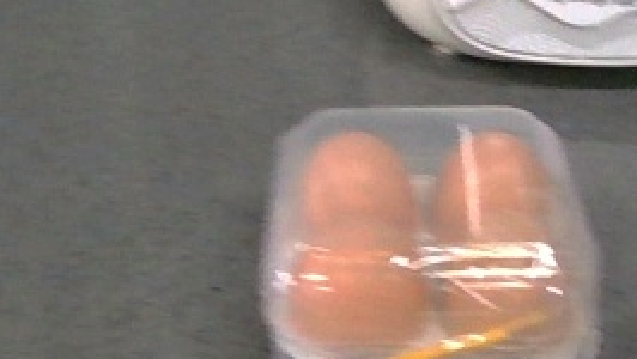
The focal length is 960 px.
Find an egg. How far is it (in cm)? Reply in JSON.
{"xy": [358, 183], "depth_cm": 31.1}
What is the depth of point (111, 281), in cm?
35.2
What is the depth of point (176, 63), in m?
0.502
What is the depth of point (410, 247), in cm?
28.6
